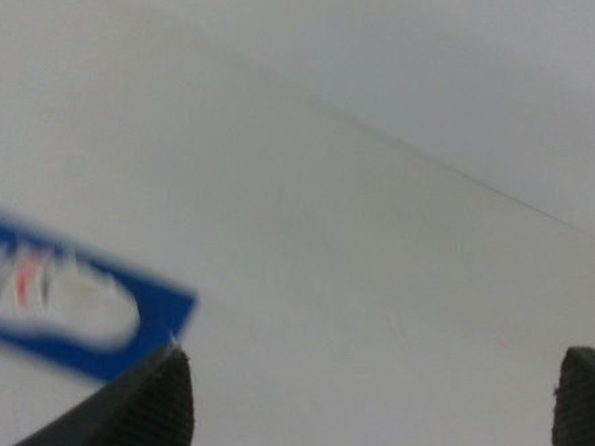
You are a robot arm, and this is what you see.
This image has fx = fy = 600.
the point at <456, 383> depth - 0.56m
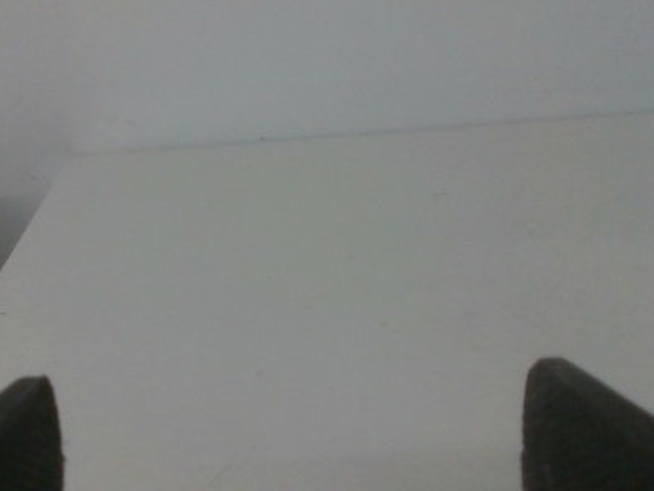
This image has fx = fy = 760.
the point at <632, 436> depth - 0.09m
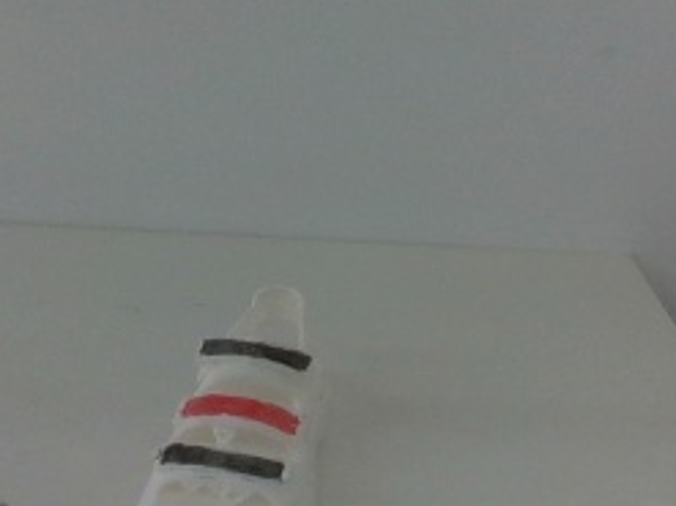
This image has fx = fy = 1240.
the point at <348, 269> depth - 0.63m
